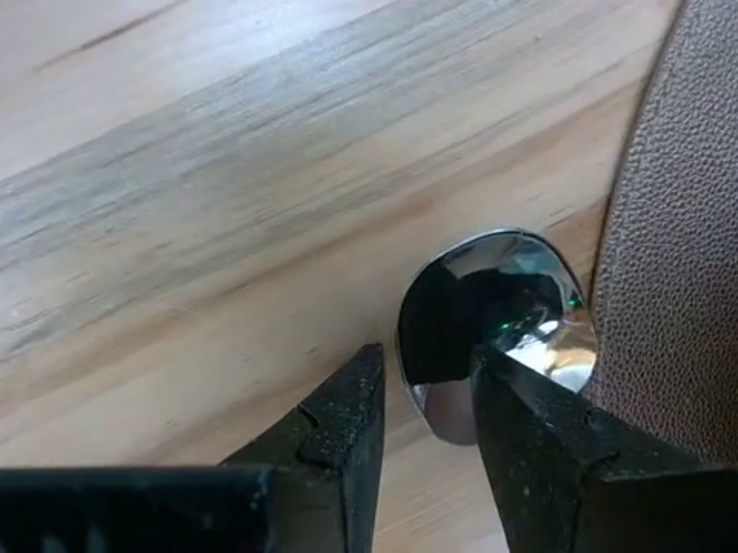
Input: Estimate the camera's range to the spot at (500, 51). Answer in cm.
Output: 9.7 centimeters.
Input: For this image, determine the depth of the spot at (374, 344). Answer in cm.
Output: 10.5 centimeters.
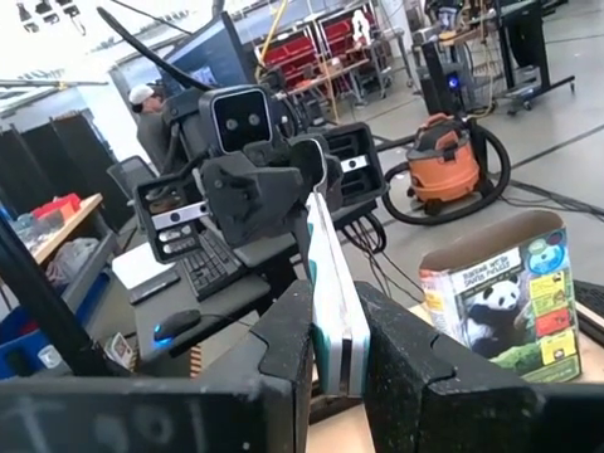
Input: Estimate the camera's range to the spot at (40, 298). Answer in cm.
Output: 53.6 centimeters.
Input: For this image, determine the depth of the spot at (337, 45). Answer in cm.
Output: 582.8 centimeters.
